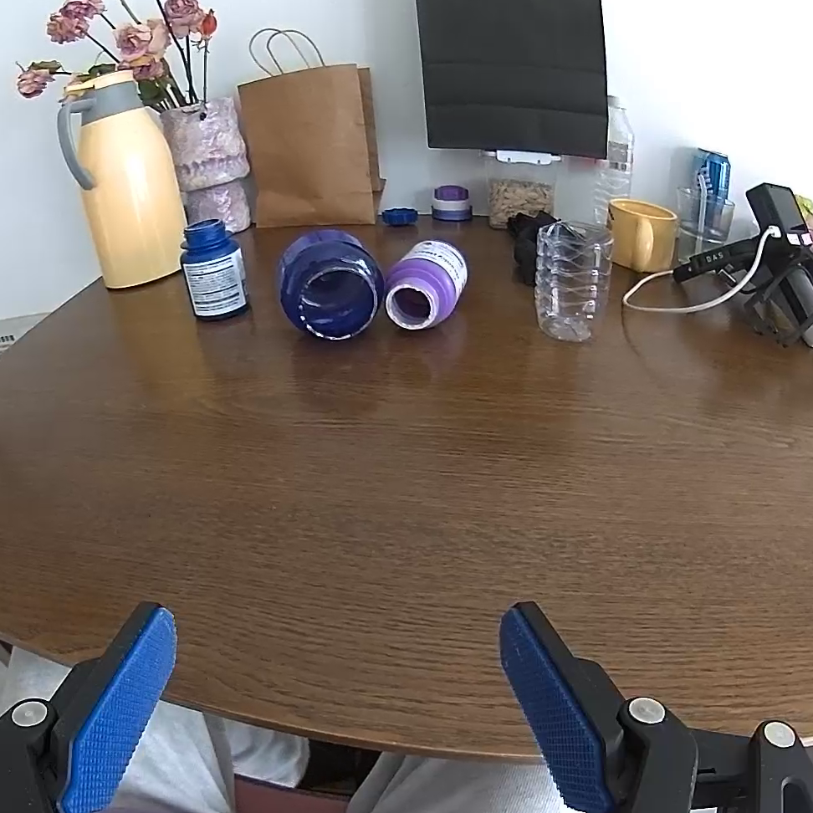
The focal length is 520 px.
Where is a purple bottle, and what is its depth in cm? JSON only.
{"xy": [428, 284], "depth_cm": 39.5}
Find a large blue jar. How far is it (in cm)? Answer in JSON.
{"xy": [328, 295], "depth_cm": 38.8}
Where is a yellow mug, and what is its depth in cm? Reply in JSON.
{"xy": [644, 234], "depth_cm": 47.6}
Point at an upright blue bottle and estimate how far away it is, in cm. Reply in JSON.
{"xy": [215, 272], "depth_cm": 46.5}
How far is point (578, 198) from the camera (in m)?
0.669
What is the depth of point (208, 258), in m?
0.458
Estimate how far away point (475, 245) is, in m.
0.613
